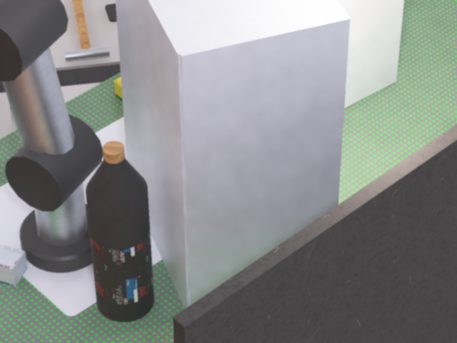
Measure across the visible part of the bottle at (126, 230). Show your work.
Physical size: about 8.5 cm
Edge pixels: (90, 233), (149, 229)
Size in pixels = sqrt((149 - 90)^2 + (233 - 229)^2) = 59 px
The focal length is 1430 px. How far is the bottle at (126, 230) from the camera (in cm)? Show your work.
Distance = focal length * physical size / size in pixels = 1430 * 8.5 / 59 = 206.0 cm
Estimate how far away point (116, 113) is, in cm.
251.1
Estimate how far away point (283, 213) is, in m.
2.083
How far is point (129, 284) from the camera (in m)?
2.098
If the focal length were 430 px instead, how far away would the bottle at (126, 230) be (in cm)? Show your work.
Distance = focal length * physical size / size in pixels = 430 * 8.5 / 59 = 61.9 cm
